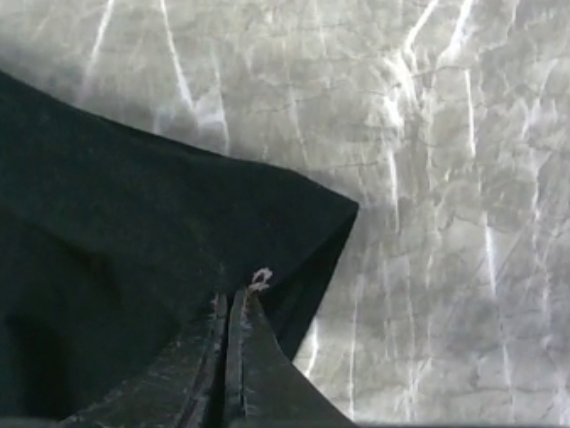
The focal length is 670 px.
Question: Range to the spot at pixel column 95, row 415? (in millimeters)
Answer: Its depth is about 80 millimeters.

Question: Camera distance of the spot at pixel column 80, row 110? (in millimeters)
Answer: The spot at pixel column 80, row 110 sits about 212 millimeters away.

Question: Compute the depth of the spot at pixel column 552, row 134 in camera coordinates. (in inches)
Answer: Looks like 8.2 inches.

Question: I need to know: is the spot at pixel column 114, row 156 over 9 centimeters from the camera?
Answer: yes

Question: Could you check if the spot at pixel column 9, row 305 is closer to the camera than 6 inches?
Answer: no

